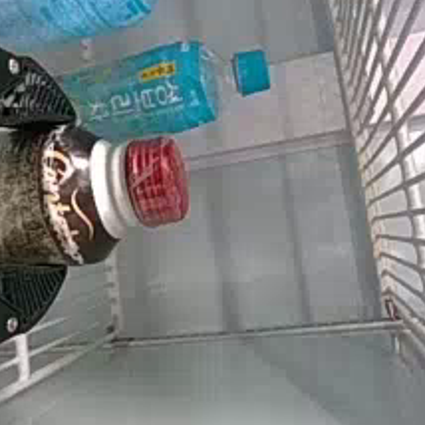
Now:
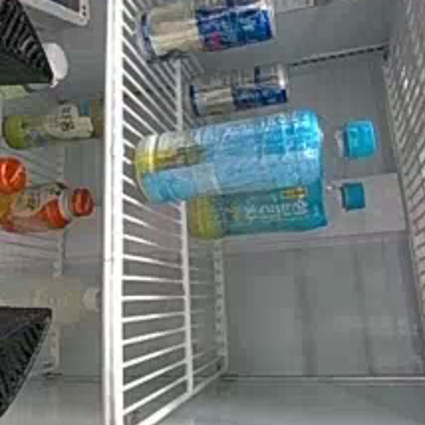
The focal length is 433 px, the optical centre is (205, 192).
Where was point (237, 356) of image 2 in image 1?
[135, 312]
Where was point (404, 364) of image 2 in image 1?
[348, 307]
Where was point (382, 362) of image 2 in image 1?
[320, 306]
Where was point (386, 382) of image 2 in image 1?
[322, 333]
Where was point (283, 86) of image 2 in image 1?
out of view
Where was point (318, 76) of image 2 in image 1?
out of view
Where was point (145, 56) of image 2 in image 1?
out of view
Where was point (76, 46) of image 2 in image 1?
out of view
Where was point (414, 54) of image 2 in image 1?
out of view
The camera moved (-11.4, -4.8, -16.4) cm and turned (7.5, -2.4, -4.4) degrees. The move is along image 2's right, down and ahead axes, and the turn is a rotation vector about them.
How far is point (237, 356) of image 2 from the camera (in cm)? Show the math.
Match in image 1: (135, 312)
Lens distortion: small
With the camera's turn undone = (135, 312) rotated by (-7.5, 2.4, 4.4) degrees = (139, 369)
Parallax in x = 139 - 237 = -98 px
Pixels from centre = 139 - 205 = -66 px
Depth = (focal length · move right - pixels from centre · move ahead) / parallax = (433 · (-11.4) - (-66) · (-16.4)) / (-98) = (-4936.2 - 1082.4) / (-98) = -6018.6 / (-98) = 61.4 cm
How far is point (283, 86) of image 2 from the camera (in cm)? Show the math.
Match in image 1: out of view, so can't triangulate
Estimated depth ≈ 53.5 cm
